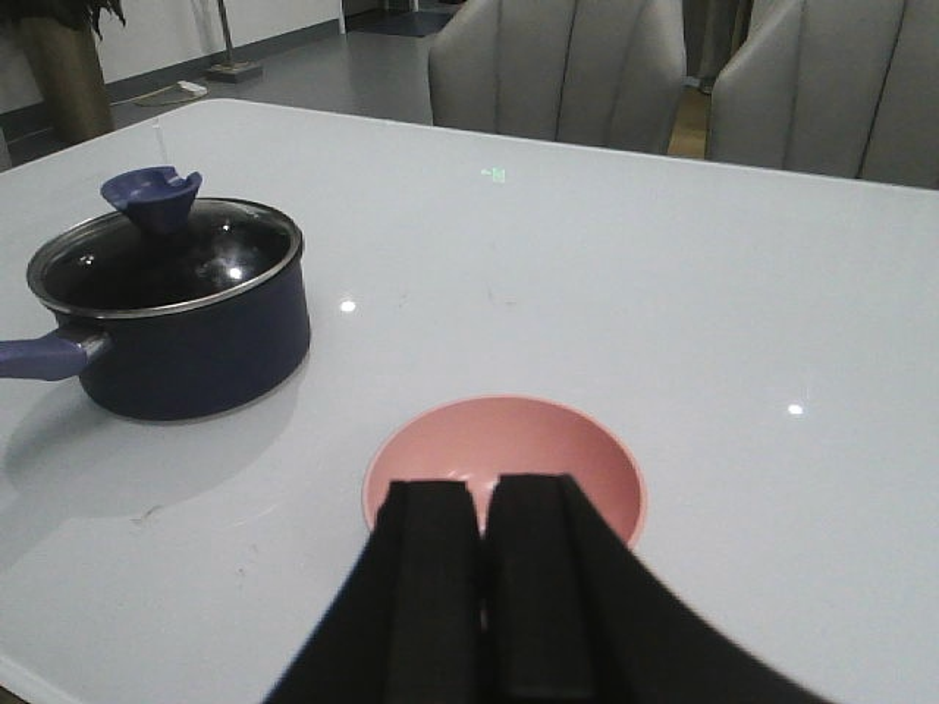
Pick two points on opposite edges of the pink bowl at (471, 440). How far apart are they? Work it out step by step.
Physical size ~ 13.1 cm
Edges: (375, 457), (640, 475)
Apparent size = sqrt((640 - 375)**2 + (475 - 457)**2) = 266 px
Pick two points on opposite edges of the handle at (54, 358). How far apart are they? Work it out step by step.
Physical size ~ 2.8 cm
Edges: (48, 333), (60, 378)
Apparent size = sqrt((60 - 48)**2 + (378 - 333)**2) = 47 px
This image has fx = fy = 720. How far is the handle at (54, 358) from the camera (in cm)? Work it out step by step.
Distance from the camera = focal length * physical size / apparent size = 720 * 2.8 / 47 = 42.9 cm
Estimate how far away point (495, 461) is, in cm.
40.7
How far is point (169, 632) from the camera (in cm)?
34.9
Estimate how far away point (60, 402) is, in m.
0.500
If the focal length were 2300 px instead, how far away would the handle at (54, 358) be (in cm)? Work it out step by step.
Distance from the camera = focal length * physical size / apparent size = 2300 * 2.8 / 47 = 137.0 cm
